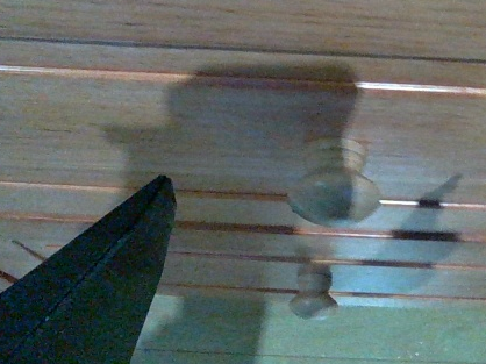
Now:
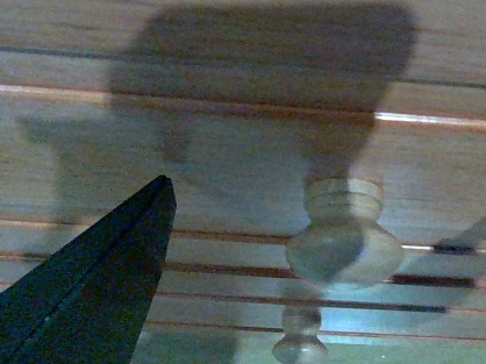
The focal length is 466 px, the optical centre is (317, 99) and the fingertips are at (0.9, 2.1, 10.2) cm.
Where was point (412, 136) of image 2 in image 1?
[382, 101]
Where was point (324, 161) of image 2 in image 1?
[316, 123]
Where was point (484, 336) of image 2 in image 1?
[483, 295]
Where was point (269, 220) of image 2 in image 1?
[278, 179]
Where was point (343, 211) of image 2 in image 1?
[332, 163]
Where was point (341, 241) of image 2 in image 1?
[329, 183]
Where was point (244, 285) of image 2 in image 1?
[264, 244]
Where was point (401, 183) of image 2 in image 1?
[380, 141]
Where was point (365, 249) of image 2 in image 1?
[349, 190]
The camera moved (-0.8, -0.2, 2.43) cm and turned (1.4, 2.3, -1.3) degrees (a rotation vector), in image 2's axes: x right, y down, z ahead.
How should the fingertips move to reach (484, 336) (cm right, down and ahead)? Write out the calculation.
Match in image 1: (483, 295)
Lens distortion: small
With the camera's turn undone = (483, 295) rotated by (-1.4, -2.3, 1.3) degrees = (459, 309)
Parallax in y = 309 - 336 = -27 px
Pixels from centre = 309 - 99 = 210 px
Depth = (focal length * move down - pixels from centre * move ahead) / parallax = (466 * (-0.2) - 210 * 2.43) / (-27) = (-93.2 - 510.3) / (-27) = -603.5 / (-27) = 22.4 cm
Right of the camera: about 8.1 cm
Down from the camera: about 11.6 cm
From the fingertips = (right, down, depth) - fingertips = (8.1, 11.6, 22.4) - (0.9, 2.1, 10.2) = (7.2, 9.5, 12.2) cm
If I closed now, would that point be between the fingertips? no
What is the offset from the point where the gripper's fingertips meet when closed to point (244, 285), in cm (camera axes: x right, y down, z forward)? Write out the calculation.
Match in image 1: (264, 244)
Lens distortion: small
With the camera's turn undone = (264, 244) rotated by (-1.4, -2.3, 1.3) degrees = (241, 256)
Parallax in y = 256 - 285 = -29 px
Pixels from centre = 256 - 99 = 157 px
Depth = (focal length * move down - pixels from centre * move ahead) / parallax = (466 * (-0.2) - 157 * 2.43) / (-29) = (-93.2 - 381.51) / (-29) = -474.71 / (-29) = 16.4 cm
Right of the camera = (x - centre x) * depth / focal length = (244 - 317) * 16.4 / 466 = -2.6 cm
Down from the camera = (y - centre y) * depth / focal length = (285 - 99) * 16.4 / 466 = 6.5 cm
From the fingertips = (right, down, depth) - fingertips = (-2.6, 6.5, 16.4) - (0.9, 2.1, 10.2) = (-3.5, 4.4, 6.2) cm
If I closed now, would that point be between the fingertips? no
